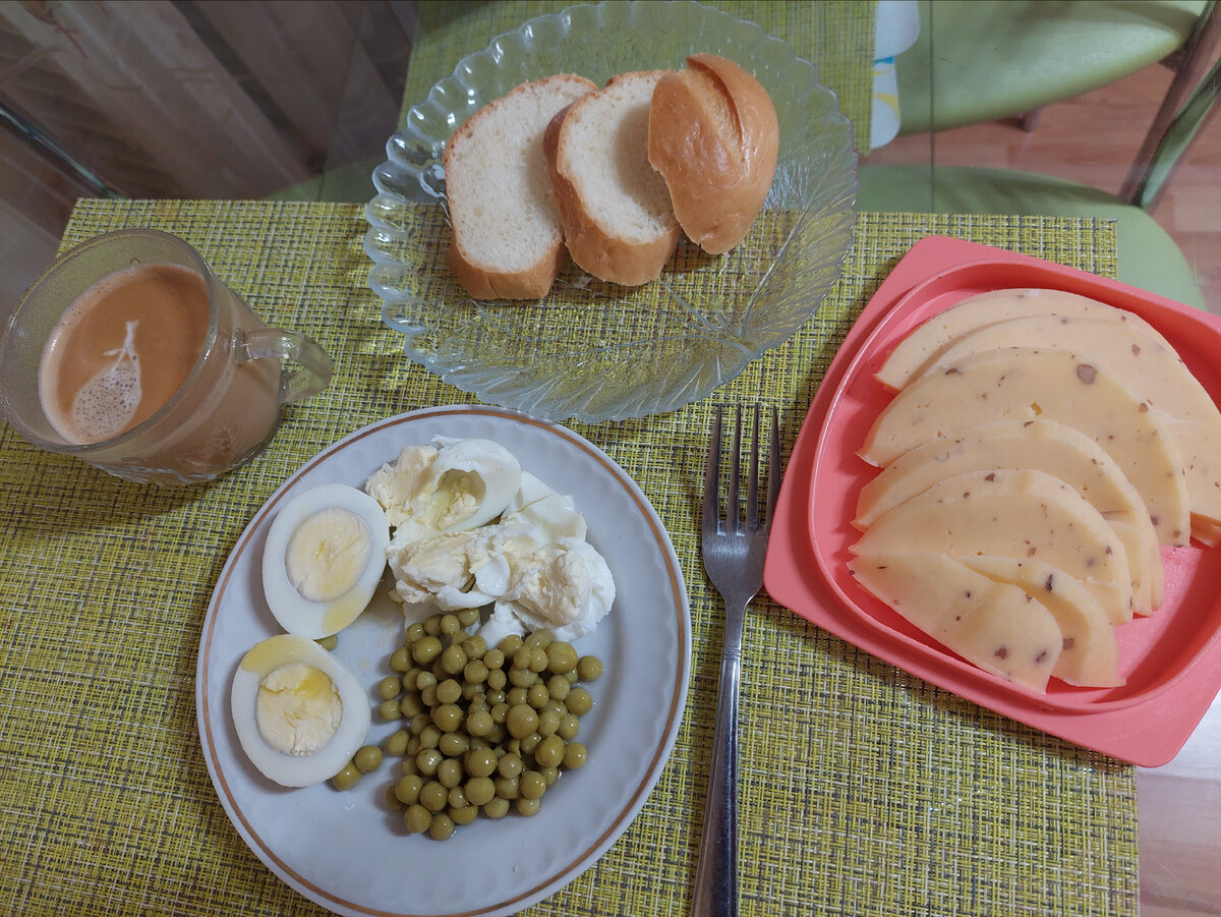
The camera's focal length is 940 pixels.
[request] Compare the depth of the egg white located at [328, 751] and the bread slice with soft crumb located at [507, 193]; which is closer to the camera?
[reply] The egg white is in front.
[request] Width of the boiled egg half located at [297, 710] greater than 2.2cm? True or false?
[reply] true
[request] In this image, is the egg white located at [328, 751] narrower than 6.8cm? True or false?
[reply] true
